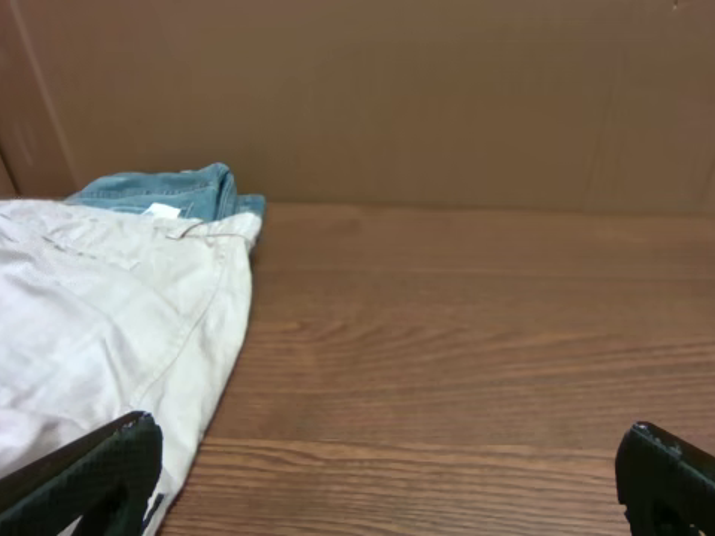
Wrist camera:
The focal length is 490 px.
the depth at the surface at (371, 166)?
24in.

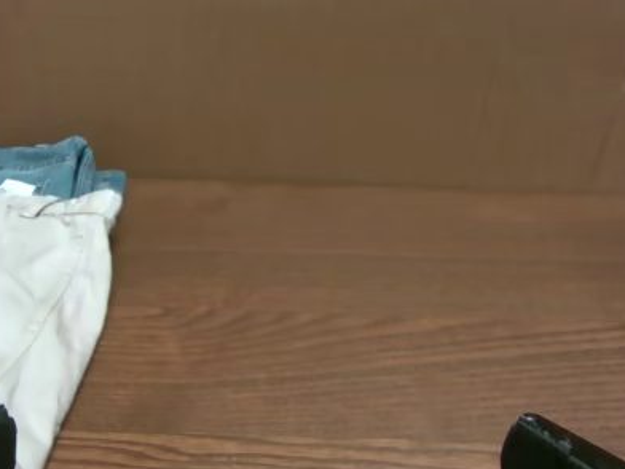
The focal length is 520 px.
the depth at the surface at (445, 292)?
17in.

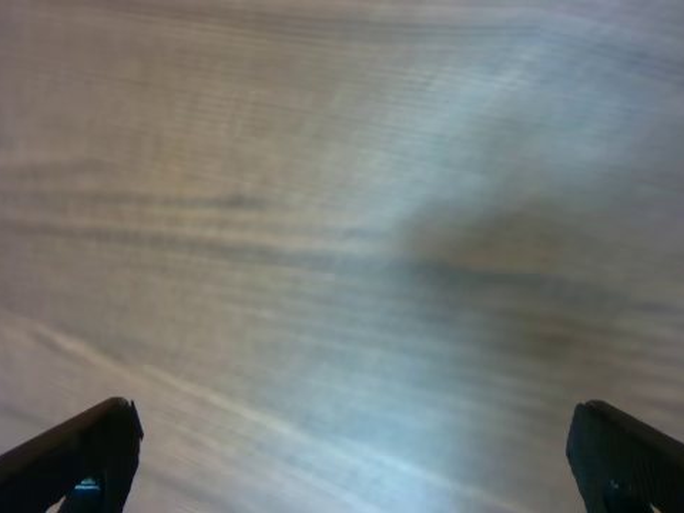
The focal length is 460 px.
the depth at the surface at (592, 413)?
3in.

